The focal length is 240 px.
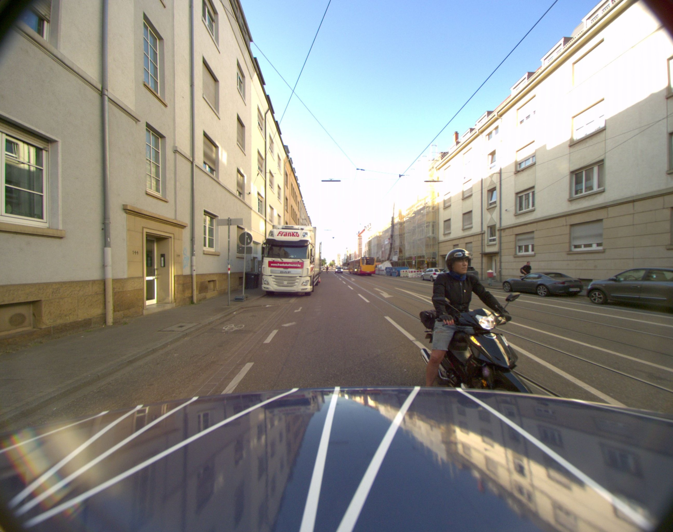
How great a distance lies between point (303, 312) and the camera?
28.3 ft

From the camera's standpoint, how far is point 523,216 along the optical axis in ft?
58.2

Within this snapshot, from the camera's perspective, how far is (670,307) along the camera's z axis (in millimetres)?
7620

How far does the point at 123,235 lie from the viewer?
240 inches

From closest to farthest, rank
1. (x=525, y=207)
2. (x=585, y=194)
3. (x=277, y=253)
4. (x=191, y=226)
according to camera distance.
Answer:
(x=191, y=226) → (x=277, y=253) → (x=585, y=194) → (x=525, y=207)

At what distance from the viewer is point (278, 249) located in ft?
38.1

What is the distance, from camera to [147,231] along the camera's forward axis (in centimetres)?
688

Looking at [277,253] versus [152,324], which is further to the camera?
[277,253]

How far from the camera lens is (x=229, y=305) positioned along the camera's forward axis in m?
9.51

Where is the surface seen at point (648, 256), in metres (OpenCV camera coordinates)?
(14.24, -0.55, 10.82)

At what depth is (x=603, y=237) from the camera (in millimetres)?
12610

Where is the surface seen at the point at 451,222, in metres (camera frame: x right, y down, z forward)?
(13.50, -5.40, 27.94)

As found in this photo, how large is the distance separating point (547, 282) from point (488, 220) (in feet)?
37.8

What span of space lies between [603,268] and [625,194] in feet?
12.4

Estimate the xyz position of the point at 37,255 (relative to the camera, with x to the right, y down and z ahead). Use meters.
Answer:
(-5.46, -0.24, 4.30)

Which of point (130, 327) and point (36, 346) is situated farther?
point (130, 327)

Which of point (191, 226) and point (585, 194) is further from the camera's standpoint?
point (585, 194)

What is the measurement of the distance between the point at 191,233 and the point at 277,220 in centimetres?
1625

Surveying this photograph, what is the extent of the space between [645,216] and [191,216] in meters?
19.9

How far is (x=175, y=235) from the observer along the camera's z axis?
8165 mm

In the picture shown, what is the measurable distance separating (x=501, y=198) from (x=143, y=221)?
2385 cm

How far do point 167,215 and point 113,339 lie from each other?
440cm

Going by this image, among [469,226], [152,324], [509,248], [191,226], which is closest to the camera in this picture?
[152,324]
